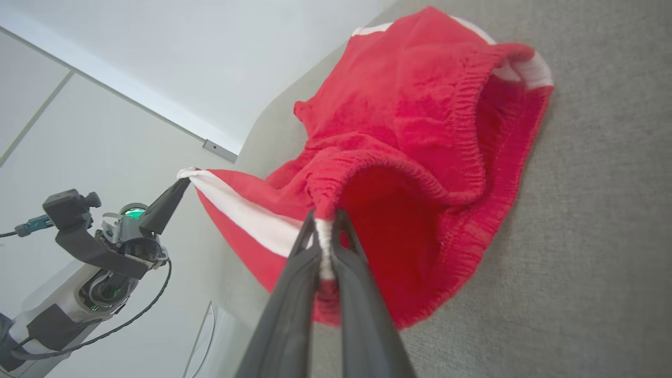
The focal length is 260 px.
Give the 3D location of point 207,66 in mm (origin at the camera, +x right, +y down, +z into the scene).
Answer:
(-398, -435, 783)

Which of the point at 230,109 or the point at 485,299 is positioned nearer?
the point at 485,299

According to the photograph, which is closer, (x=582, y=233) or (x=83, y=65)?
(x=582, y=233)

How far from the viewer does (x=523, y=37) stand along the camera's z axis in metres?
0.182

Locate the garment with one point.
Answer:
(420, 131)

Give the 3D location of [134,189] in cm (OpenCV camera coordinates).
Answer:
(-77.9, -7.2, 97.8)

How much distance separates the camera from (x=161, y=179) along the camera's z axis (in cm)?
105.4

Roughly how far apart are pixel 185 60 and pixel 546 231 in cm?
98.9

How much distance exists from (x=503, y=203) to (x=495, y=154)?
0.036 m

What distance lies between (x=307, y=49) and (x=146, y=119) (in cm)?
79.0

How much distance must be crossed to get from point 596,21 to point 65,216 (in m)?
0.462

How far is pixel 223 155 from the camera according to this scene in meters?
1.174

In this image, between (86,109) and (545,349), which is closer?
(545,349)

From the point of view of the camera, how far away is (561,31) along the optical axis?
0.531ft

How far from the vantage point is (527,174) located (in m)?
0.143

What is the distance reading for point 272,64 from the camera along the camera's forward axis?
709mm

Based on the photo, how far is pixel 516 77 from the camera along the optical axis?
16.7 cm

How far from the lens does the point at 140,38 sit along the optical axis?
0.751 meters
